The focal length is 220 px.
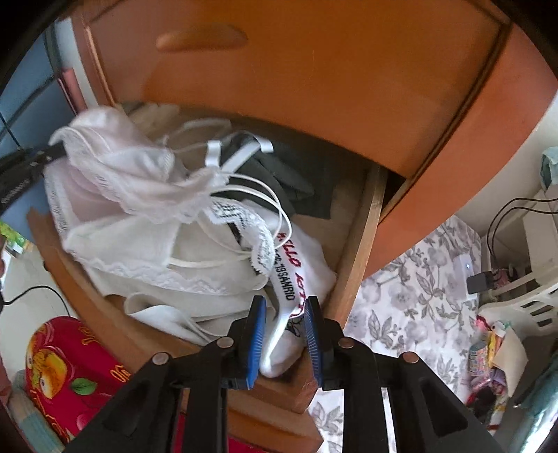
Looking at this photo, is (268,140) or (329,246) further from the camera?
(329,246)

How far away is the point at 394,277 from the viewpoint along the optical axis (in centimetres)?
39.1

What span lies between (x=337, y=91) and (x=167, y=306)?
0.580ft

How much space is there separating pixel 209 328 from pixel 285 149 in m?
0.18

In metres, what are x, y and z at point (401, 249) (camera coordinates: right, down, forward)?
(0.127, 0.004, 0.205)

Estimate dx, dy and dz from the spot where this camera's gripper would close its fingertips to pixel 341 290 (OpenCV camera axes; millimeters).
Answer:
(41, -4, 19)

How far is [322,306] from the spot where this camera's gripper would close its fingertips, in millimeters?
45

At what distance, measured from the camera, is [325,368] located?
69 millimetres

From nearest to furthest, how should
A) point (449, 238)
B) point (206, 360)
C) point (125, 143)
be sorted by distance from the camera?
point (206, 360), point (125, 143), point (449, 238)

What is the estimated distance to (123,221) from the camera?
13.6cm

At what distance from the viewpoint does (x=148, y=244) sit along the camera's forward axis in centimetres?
13.8

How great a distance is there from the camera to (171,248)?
142 millimetres

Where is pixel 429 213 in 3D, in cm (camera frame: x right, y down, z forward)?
(12.2, -2.7, 14.7)

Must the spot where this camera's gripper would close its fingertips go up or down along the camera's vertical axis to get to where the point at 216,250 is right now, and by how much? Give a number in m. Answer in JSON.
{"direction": "up", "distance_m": 0.033}

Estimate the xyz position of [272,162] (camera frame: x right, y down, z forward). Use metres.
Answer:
(-0.011, -0.083, 0.204)

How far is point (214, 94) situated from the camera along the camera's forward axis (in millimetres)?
145

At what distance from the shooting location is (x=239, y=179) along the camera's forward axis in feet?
0.63

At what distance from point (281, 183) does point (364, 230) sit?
97 millimetres

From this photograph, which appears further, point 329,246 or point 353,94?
point 329,246

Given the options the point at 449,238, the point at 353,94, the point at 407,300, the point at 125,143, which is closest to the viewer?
the point at 353,94

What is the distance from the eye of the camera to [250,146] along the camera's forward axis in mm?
193

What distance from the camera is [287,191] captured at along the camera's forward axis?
21.6cm

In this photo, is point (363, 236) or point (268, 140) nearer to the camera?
point (363, 236)

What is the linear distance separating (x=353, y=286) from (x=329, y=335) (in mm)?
70

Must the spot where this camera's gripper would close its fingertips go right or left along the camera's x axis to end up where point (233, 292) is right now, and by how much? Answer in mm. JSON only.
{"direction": "left", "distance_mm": 35}

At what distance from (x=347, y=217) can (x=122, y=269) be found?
0.763ft

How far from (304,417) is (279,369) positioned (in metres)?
0.04
